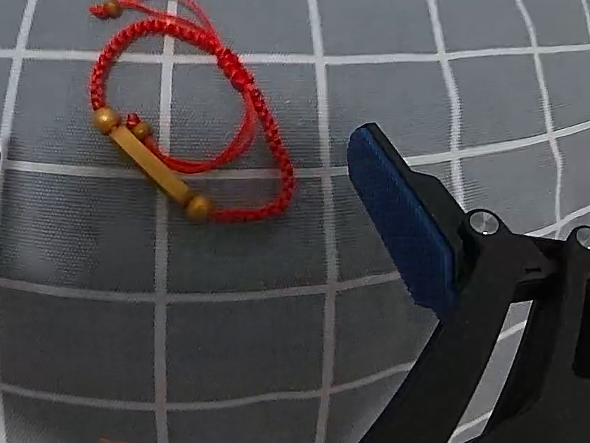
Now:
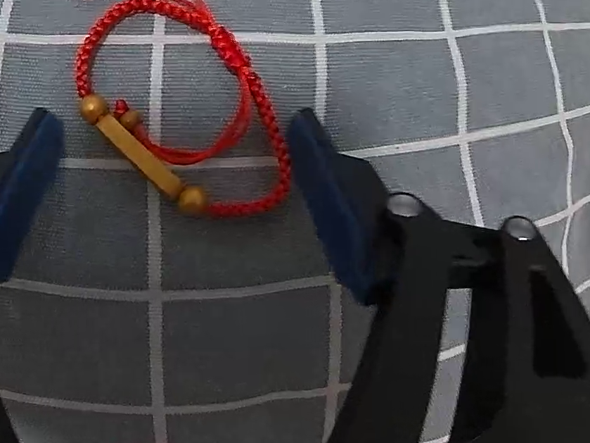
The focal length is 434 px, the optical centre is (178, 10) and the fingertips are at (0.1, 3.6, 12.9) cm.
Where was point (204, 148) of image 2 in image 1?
[210, 159]
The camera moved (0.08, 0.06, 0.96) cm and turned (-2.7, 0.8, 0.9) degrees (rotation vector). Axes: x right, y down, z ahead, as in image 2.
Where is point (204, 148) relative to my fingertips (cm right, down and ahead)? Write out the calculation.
In image 1: (210, 159)
Lens distortion: too large to triangulate
Estimated depth ≈ 11.2 cm
Right of the camera = (x - centre x) × depth / focal length = (204 - 178) × 11.2 / 434 = 0.7 cm
Down from the camera = (y - centre y) × depth / focal length = (148 - 10) × 11.2 / 434 = 3.6 cm
From the fingertips = (right, down, depth) - fingertips = (0.7, 3.6, 11.2) - (0.1, 3.6, 12.9) = (0.6, 0.0, -1.7) cm
Between the fingers? yes
